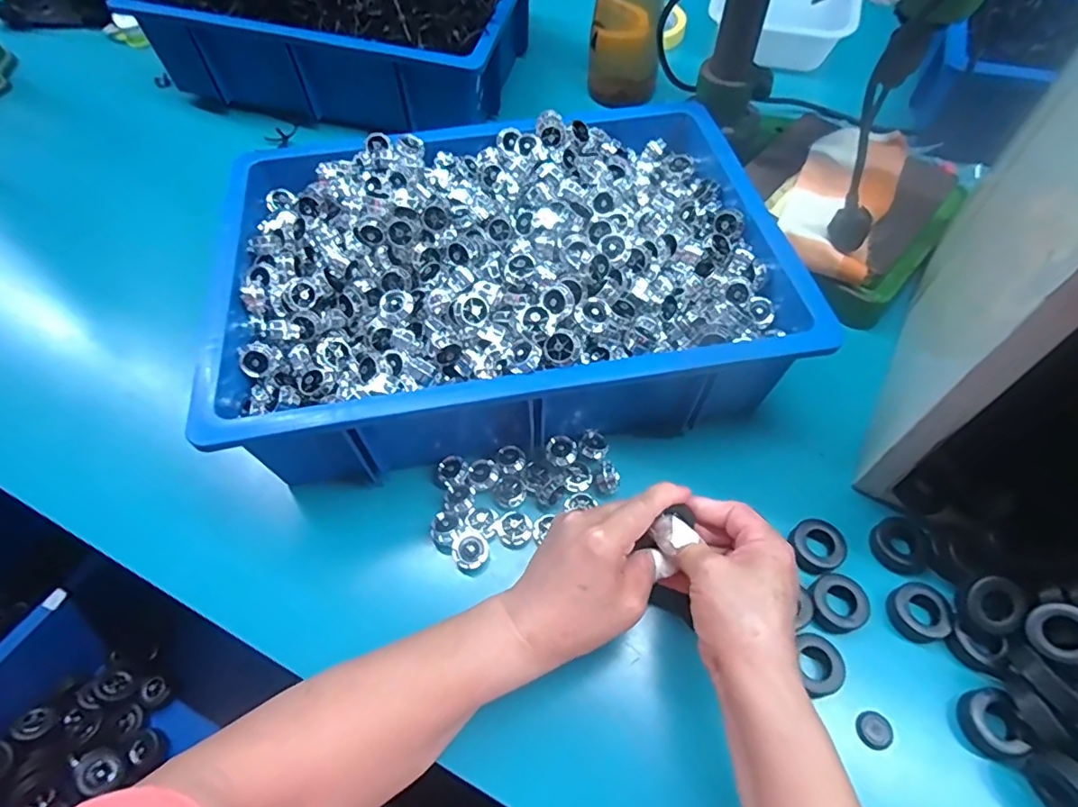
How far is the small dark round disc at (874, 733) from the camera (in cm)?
35.5
